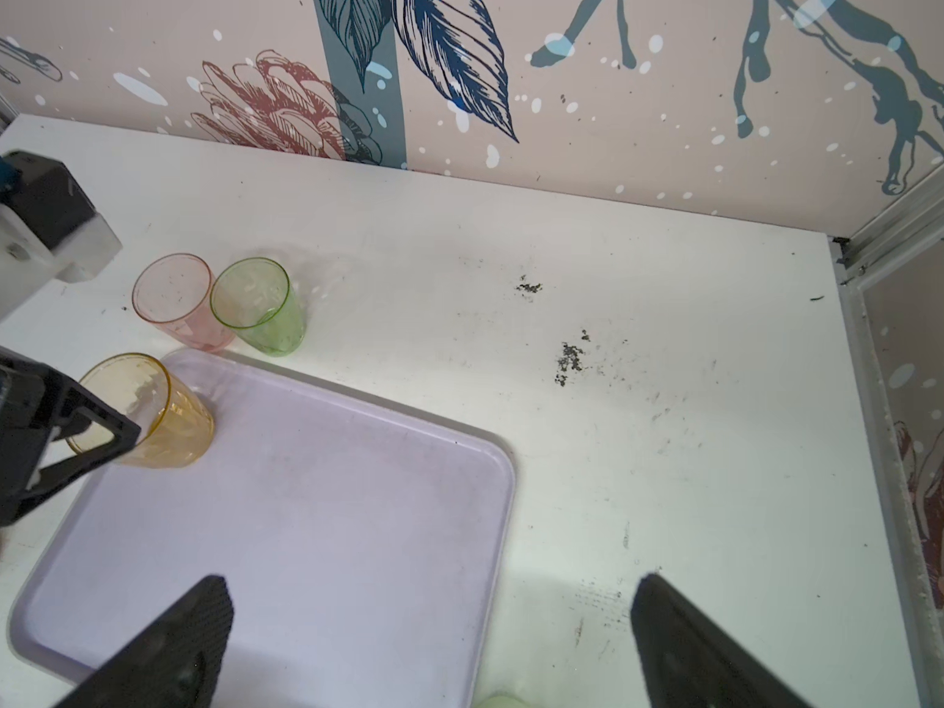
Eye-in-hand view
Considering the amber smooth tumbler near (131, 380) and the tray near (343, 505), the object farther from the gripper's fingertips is the amber smooth tumbler.
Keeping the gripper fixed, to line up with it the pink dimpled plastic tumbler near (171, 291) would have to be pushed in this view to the right.
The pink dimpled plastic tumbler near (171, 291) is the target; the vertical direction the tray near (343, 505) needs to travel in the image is up.
